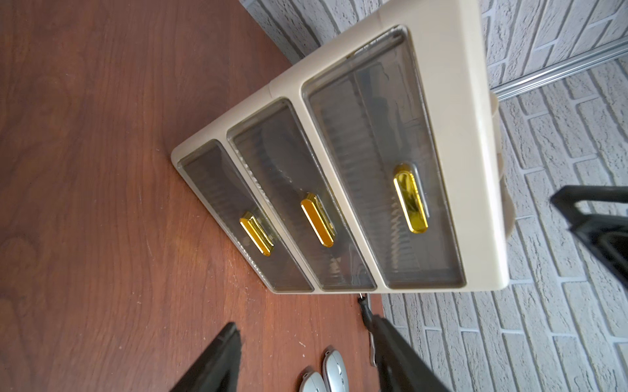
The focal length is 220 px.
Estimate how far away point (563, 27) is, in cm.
50.2
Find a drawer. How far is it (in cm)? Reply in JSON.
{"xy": [269, 142], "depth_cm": 17.6}
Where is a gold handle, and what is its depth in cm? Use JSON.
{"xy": [404, 181], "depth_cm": 14.8}
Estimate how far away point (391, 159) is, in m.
0.150
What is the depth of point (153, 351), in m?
0.183
